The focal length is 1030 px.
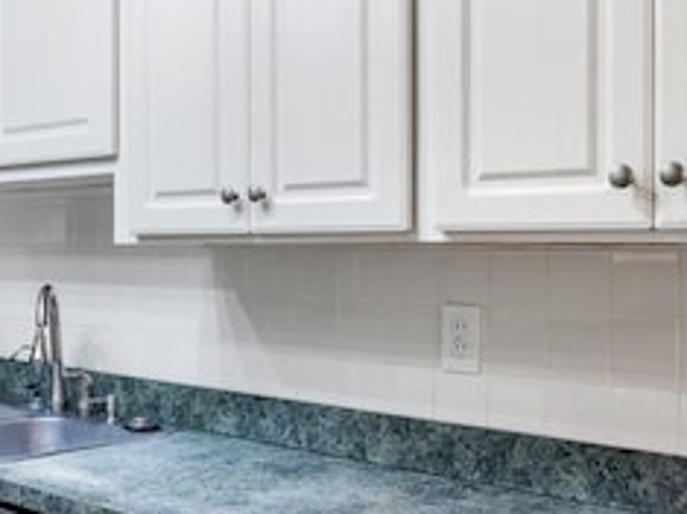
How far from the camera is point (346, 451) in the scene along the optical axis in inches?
83.2

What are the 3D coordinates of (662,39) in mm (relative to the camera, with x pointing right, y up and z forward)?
(411, 291, 1512)

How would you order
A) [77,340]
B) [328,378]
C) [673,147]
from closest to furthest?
[673,147] < [328,378] < [77,340]

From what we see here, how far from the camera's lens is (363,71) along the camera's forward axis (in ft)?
5.81

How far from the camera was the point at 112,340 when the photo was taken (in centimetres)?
256

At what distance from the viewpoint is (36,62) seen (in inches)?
89.3

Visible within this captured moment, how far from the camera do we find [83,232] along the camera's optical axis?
8.64 feet

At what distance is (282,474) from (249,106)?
690mm

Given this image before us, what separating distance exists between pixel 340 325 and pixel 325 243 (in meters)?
0.25

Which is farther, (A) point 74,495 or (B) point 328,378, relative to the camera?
(B) point 328,378

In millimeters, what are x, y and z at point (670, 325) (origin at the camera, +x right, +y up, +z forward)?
(503, -110, 1800)

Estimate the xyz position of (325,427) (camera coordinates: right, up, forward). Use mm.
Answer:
(-43, -350, 2148)

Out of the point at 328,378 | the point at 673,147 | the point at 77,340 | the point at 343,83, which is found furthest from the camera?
the point at 77,340

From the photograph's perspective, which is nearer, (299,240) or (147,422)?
(299,240)

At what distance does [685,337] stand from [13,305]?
1776mm

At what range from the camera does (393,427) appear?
6.75ft

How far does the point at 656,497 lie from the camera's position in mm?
1792

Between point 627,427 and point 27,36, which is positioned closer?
point 627,427

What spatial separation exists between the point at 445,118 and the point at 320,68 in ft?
0.84

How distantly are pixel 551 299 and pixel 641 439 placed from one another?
0.89ft

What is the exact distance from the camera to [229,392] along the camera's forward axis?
231 centimetres

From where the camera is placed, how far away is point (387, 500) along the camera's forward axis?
5.88 ft

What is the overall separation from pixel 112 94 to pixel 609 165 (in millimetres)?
1041
